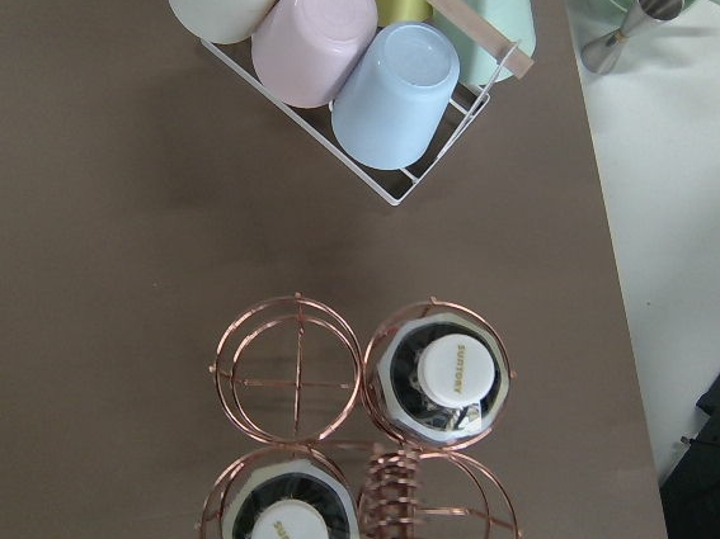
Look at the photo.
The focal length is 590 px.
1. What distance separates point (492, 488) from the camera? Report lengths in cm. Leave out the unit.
48.7
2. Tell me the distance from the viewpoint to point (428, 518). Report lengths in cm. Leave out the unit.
47.8
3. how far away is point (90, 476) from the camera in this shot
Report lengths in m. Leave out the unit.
0.455
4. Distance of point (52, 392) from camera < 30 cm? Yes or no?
no
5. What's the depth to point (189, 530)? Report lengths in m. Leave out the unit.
0.457
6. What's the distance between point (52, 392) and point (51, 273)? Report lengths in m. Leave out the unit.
0.095
